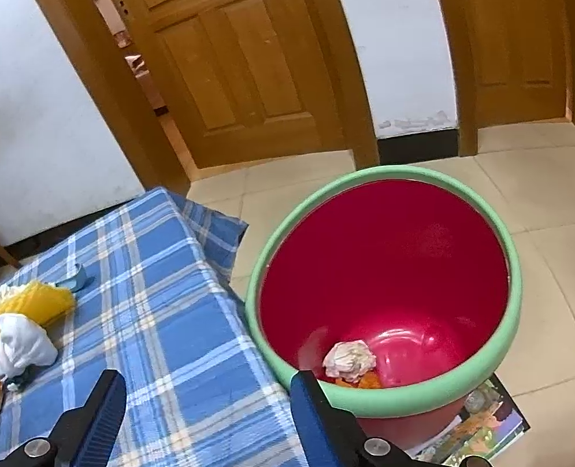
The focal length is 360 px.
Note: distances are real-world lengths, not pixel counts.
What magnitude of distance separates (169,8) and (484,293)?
5.106ft

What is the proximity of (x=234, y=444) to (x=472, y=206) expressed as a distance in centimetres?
28.2

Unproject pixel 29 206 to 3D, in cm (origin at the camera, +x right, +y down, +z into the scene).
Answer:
(-131.2, -18.6, 150.0)

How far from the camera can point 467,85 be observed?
45.87 inches

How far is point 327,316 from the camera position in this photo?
1.487 feet

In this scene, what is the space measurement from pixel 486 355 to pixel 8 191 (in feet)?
6.539

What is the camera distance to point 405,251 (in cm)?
41.3

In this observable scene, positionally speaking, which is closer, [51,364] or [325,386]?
[325,386]

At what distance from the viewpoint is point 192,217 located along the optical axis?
0.519 metres

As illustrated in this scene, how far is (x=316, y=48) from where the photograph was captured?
1.307m

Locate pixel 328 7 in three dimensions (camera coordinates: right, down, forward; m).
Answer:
(0.177, -0.758, 1.025)

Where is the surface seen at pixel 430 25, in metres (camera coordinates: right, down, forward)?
(0.541, -0.742, 1.044)

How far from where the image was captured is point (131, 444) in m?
0.187

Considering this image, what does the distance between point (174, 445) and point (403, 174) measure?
0.317m

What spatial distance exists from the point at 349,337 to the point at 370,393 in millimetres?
287

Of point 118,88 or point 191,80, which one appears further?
point 191,80

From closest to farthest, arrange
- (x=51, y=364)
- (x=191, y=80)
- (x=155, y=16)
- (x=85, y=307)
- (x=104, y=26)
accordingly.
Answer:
(x=51, y=364) → (x=85, y=307) → (x=104, y=26) → (x=155, y=16) → (x=191, y=80)

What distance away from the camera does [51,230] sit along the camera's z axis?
1611 mm

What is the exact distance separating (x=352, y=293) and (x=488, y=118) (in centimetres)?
151.4

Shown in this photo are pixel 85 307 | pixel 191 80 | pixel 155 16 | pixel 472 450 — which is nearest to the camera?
pixel 85 307

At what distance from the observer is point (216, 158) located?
1.750 m

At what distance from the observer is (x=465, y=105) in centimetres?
121.8

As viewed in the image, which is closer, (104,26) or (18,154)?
(104,26)
